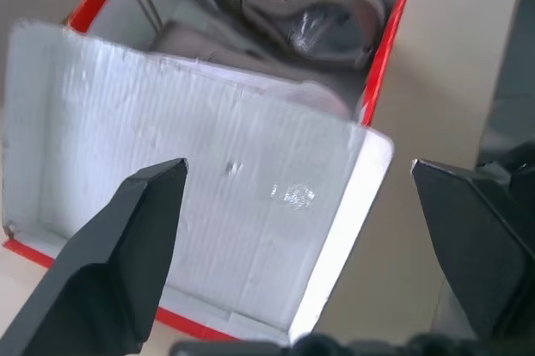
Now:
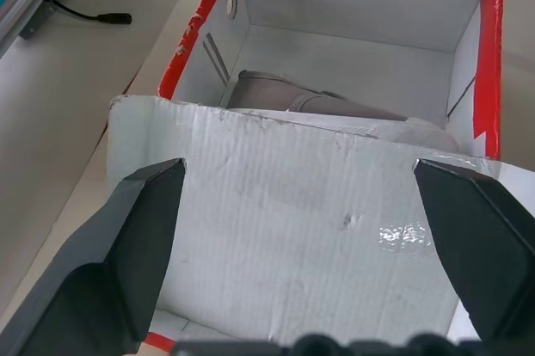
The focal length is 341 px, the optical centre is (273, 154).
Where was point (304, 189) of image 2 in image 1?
[193, 134]
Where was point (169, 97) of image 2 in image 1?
[83, 32]
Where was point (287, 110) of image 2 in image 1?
[197, 59]
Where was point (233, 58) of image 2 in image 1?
[169, 7]
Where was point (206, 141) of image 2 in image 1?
[107, 77]
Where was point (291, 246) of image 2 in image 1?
hidden
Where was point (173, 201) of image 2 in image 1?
on the gripper
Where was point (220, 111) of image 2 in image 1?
[124, 51]
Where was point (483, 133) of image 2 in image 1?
[366, 103]
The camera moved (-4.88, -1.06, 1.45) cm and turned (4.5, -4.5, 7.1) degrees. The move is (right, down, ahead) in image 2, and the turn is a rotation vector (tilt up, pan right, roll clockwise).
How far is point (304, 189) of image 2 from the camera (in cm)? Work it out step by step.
In image 1: (193, 134)
Lens distortion: small
Corrected for the turn = (193, 134) rotated by (-4.5, 4.5, -7.1) degrees = (221, 169)
Parallax in x = 221 - 304 = -83 px
Pixels from centre = 221 - 273 = -52 px
Depth = (focal length * move right - pixels from centre * move ahead) / parallax = (341 * (-4.88) - (-52) * 1.45) / (-83) = (-1664.08 - (-75.4)) / (-83) = -1588.68 / (-83) = 19.1 cm
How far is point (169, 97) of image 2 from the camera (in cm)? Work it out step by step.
In image 1: (83, 32)
Lens distortion: small
Corrected for the turn = (83, 32) rotated by (-4.5, 4.5, -7.1) degrees = (109, 87)
Parallax in x = 109 - 169 = -60 px
Pixels from centre = 109 - 273 = -164 px
Depth = (focal length * move right - pixels from centre * move ahead) / parallax = (341 * (-4.88) - (-164) * 1.45) / (-60) = (-1664.08 - (-237.8)) / (-60) = -1426.28 / (-60) = 23.8 cm
